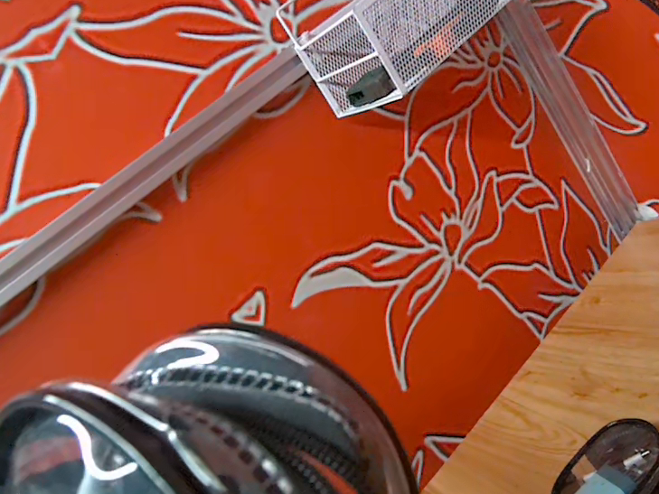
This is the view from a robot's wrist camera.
Operator: Estimate depth: the spot at (x=349, y=172). Use millimetres. Reply in plain English.
Robot: The camera sees the spot at (x=349, y=172) at a depth of 690 millimeters.
Operator: Give the depth of the spot at (x=98, y=256) relative to the camera. Use millimetres. Reply in plain English.
Robot: From the look of it, the spot at (x=98, y=256) is 588 millimeters from the camera.
Operator: Depth of the spot at (x=110, y=467) from the viewer? Use millimetres. Reply in plain English.
Robot: Relative to the camera, the spot at (x=110, y=467) sits at a depth of 91 millimeters.
